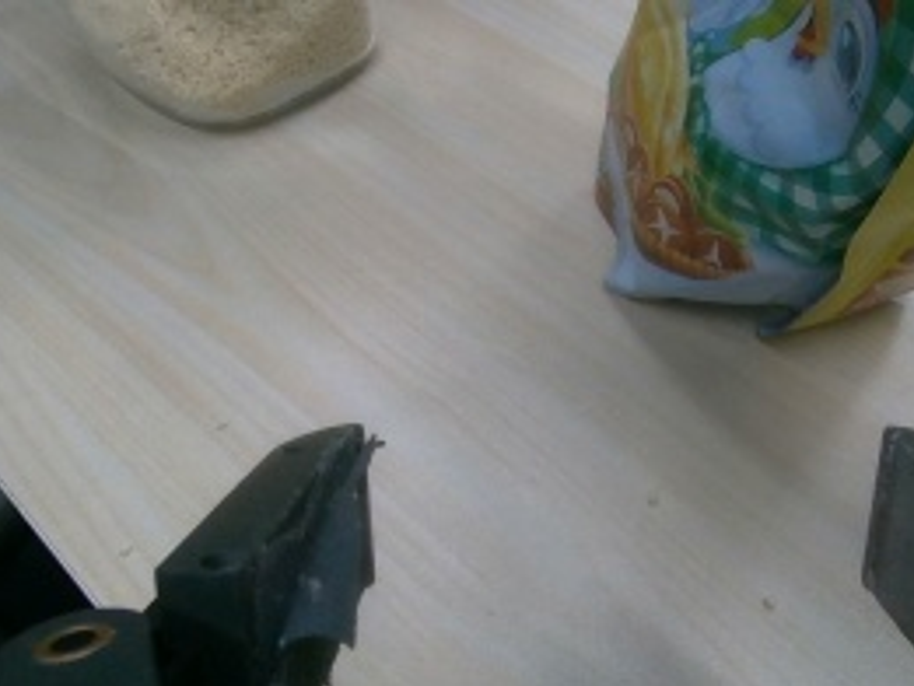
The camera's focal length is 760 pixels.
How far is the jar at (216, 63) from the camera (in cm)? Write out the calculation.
True size ≈ 7.1 cm
Endpoints: (103, 63), (358, 63)
Apparent size = 358 - 103 = 255 px
Distance = focal length × true size / apparent size = 760 × 7.1 / 255 = 21.2 cm
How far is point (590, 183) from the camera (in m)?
0.209
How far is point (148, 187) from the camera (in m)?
0.202
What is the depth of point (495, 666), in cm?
13.6
